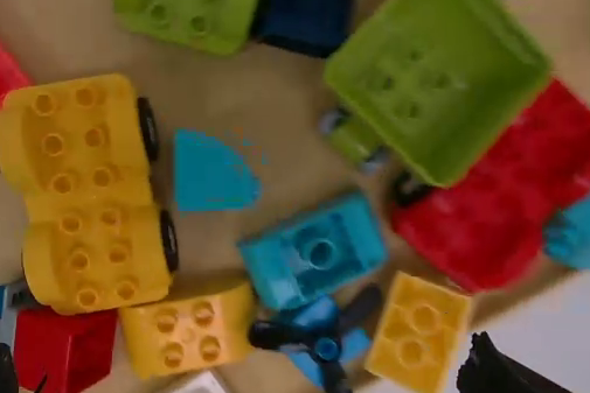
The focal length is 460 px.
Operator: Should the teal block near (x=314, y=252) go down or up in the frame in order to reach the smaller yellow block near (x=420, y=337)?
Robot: Down
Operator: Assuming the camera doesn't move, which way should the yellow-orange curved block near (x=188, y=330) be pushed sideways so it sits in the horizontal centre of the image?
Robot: Right
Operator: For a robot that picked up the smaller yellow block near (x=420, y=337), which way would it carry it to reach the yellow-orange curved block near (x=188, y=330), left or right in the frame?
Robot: Left
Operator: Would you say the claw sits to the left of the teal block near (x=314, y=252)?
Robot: Yes
